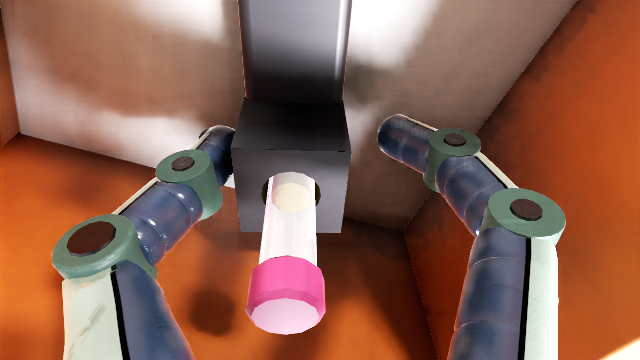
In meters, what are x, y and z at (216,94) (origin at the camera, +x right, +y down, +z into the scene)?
(-0.028, -0.023, 0.099)

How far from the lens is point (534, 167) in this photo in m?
0.086

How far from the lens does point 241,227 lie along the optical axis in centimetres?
8.7

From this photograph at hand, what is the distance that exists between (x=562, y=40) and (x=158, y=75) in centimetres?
10.1

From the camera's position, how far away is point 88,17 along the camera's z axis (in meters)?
0.086

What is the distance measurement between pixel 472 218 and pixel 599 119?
36 mm

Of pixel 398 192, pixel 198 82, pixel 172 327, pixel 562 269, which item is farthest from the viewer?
pixel 398 192

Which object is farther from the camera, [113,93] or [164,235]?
[113,93]

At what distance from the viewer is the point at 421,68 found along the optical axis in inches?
3.79

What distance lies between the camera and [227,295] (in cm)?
9.2

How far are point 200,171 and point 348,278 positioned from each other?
58mm

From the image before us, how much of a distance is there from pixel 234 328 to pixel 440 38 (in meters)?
0.087

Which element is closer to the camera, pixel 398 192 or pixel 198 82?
pixel 198 82

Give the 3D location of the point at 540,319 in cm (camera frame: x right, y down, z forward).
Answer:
(2.8, 1.7, 4.6)

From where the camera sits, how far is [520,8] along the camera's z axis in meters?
0.087

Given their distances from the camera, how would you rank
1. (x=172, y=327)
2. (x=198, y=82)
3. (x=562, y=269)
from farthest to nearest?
(x=198, y=82), (x=562, y=269), (x=172, y=327)

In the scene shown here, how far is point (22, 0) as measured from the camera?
3.28 inches

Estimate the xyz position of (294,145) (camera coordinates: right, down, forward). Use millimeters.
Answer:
(-5, -7, 74)

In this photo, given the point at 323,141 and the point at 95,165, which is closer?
the point at 323,141

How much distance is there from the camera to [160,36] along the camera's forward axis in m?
0.089

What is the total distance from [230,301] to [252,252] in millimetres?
17

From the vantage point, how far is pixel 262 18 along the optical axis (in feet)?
0.249
